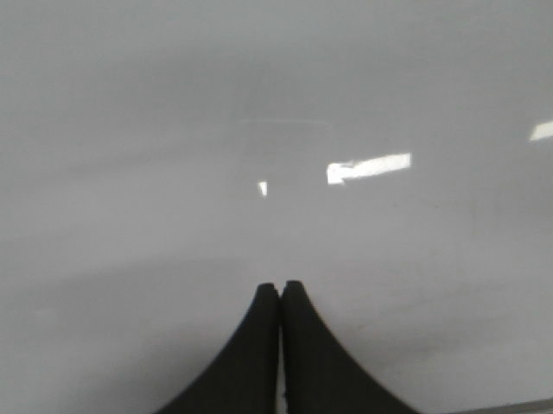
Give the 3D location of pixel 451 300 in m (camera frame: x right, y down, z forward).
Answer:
(0.062, 0.037, 0.155)

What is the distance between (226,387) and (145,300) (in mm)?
102

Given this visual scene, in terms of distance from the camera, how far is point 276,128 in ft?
0.493

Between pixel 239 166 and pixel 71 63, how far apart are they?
69mm

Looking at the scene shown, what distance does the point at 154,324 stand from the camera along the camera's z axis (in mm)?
162

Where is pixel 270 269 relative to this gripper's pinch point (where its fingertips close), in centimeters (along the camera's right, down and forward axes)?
(-0.4, -0.5, 4.0)

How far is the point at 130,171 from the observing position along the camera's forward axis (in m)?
0.154

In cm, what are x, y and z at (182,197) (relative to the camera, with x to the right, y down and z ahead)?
(-3.6, 0.0, 15.5)

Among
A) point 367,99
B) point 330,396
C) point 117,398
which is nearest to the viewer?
point 330,396

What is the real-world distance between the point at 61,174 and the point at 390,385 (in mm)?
145

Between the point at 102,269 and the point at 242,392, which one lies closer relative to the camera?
the point at 242,392

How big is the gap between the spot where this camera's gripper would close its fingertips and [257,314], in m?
0.025

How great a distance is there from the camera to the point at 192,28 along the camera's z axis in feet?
0.478

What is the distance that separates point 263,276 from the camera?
0.157m

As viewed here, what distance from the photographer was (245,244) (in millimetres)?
156

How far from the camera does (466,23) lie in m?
0.143

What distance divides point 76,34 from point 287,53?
7.4 centimetres

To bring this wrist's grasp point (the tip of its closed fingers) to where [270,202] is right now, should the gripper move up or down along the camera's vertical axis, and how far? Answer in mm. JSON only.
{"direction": "up", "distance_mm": 30}

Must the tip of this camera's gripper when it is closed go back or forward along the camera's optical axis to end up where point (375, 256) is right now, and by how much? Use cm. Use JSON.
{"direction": "forward", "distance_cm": 3.7}

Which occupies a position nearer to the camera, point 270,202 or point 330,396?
point 330,396

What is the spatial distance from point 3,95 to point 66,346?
0.316 feet

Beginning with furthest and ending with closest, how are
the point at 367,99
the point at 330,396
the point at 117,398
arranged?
the point at 117,398 > the point at 367,99 > the point at 330,396

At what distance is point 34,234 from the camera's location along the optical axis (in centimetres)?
15.9

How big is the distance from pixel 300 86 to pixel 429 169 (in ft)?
0.176

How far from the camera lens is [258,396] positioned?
65 millimetres

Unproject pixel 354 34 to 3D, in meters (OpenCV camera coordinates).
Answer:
(0.025, -0.055, 0.144)

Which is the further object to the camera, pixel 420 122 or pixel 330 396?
pixel 420 122
